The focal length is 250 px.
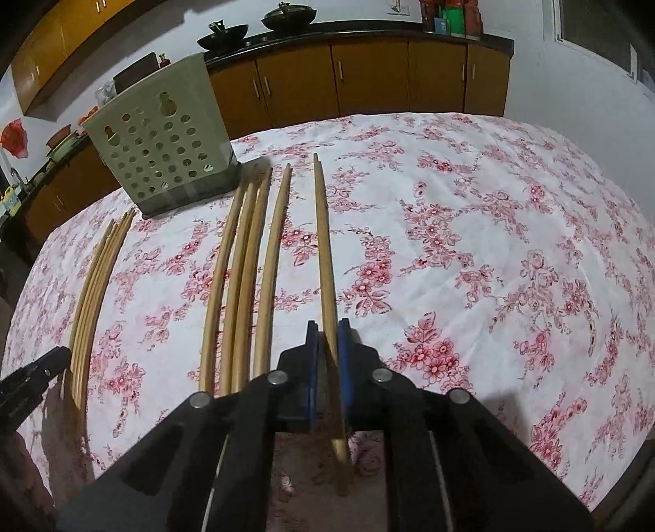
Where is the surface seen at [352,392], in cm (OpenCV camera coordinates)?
(0.8, 3.8, 7.0)

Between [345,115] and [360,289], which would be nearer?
[360,289]

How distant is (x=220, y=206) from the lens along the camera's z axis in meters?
0.222

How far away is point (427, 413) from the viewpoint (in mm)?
62

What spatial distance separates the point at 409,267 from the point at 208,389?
14.0 cm

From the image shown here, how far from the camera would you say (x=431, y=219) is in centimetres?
17.5

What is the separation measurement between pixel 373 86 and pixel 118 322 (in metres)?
1.452

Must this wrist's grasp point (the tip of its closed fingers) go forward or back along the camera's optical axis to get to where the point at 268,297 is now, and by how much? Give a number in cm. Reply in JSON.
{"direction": "forward", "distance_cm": 2.0}

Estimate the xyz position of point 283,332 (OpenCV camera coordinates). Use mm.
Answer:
(-24, 37, 137)

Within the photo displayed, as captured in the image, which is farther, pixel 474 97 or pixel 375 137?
pixel 474 97

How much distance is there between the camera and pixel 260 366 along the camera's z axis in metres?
0.123

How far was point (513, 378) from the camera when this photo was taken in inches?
3.84

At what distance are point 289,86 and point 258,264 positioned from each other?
1.289 meters

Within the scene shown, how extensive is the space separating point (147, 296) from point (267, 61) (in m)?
1.292

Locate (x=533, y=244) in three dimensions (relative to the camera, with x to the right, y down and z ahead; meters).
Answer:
(0.161, -0.018, 0.146)

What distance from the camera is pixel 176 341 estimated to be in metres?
0.140

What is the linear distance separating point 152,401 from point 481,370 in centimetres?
19.4

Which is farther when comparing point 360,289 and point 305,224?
point 305,224

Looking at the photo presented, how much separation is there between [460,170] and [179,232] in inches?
11.09

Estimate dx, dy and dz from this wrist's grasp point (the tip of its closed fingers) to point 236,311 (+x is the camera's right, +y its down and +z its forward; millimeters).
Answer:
(-57, -9, 19)

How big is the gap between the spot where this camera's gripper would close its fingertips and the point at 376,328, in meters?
0.026

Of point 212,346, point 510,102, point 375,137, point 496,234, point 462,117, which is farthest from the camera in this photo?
point 510,102

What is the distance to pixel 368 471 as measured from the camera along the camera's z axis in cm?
8.7

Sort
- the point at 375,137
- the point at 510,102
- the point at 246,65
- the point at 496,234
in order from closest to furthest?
the point at 496,234
the point at 375,137
the point at 246,65
the point at 510,102

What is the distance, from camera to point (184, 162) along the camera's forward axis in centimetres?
20.2

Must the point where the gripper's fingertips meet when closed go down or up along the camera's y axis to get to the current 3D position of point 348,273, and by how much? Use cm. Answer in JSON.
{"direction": "up", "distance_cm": 3.3}

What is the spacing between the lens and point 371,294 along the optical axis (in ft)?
0.472
